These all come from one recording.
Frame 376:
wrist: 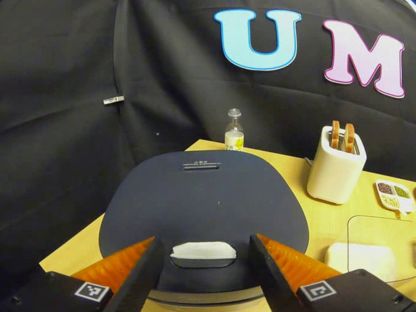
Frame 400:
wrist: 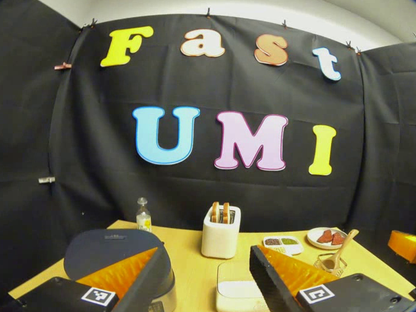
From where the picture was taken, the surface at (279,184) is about 0.89 m away.
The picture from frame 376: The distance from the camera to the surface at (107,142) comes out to 0.86 m.
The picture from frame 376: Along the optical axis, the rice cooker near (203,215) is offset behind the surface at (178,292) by 0.07 m.
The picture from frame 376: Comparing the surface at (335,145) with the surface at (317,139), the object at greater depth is the surface at (317,139).
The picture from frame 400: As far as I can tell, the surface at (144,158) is 0.89 m from the camera.
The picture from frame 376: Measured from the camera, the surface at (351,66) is 0.47 m away.
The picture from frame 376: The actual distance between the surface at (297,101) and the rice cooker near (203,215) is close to 0.62 m.
